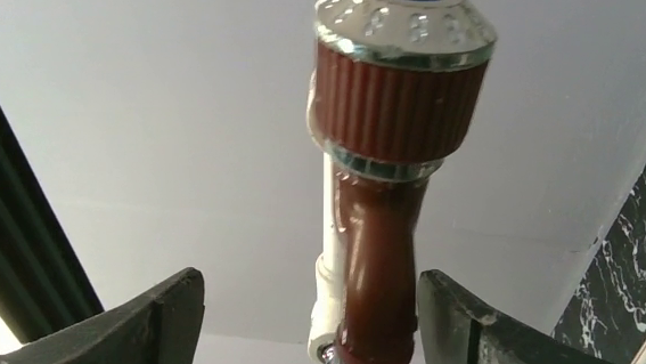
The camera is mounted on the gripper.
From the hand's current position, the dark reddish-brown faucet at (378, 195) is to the right.
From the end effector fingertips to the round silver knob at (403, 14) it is 83 millimeters.
